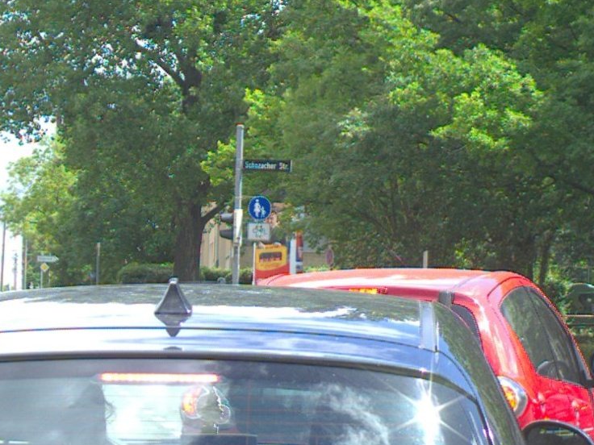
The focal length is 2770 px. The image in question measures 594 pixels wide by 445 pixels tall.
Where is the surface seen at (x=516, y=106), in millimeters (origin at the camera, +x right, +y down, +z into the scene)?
(3509, -1841, 44599)

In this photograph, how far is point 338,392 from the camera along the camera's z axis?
4.77 metres

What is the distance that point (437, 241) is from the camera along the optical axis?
5162 cm

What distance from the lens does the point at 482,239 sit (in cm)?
5205

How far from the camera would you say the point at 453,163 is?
53.2m

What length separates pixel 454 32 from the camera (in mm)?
51705

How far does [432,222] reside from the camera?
51861 mm

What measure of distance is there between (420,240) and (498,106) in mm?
6000

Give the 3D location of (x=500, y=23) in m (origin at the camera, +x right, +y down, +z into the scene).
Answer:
(4.02, -3.90, 54.89)

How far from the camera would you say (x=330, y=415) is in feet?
16.4

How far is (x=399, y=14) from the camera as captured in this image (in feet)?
177

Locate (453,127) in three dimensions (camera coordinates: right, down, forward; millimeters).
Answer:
(2842, -1698, 50341)

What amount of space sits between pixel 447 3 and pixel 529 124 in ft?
15.5

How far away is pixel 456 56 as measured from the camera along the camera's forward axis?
45.4m
